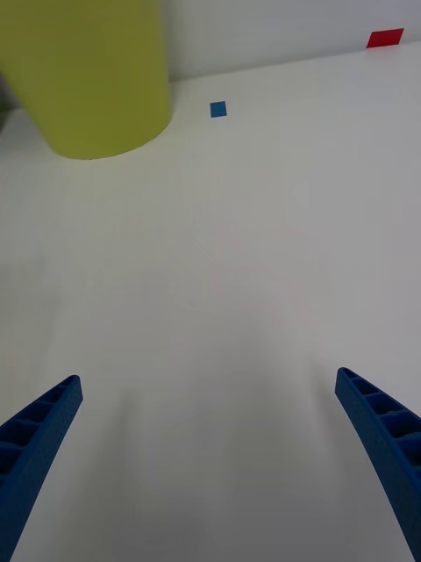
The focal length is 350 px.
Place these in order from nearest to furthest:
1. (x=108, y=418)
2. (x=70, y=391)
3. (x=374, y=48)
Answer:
(x=70, y=391)
(x=108, y=418)
(x=374, y=48)

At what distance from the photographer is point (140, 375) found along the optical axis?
21.5cm

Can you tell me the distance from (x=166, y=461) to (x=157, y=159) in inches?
11.60

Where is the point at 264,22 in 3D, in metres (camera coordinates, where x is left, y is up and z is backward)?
(-0.072, 0.340, -0.446)

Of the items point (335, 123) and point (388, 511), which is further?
point (335, 123)

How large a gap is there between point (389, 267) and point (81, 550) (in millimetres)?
248

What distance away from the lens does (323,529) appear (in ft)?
0.52

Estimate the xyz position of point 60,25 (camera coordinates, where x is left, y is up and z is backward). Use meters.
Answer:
(0.122, 0.212, -0.282)

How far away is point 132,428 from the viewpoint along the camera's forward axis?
196 mm

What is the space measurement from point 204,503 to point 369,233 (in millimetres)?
217

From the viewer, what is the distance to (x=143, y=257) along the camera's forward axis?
0.28m

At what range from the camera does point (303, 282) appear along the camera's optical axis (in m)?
0.24

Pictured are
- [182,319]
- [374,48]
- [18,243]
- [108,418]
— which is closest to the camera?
[108,418]

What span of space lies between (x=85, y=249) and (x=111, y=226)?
0.03 m

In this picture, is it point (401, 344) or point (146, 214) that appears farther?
point (146, 214)

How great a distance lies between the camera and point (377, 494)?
6.39 inches

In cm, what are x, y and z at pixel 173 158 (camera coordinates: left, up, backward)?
(3.8, 13.1, -36.5)

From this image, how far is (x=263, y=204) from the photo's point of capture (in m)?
0.30

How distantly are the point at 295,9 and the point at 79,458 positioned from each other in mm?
544

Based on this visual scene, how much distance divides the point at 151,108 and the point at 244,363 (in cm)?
30.2

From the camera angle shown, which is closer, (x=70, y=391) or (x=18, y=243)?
(x=70, y=391)

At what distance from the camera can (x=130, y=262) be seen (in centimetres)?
27.7

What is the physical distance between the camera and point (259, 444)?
0.18 m
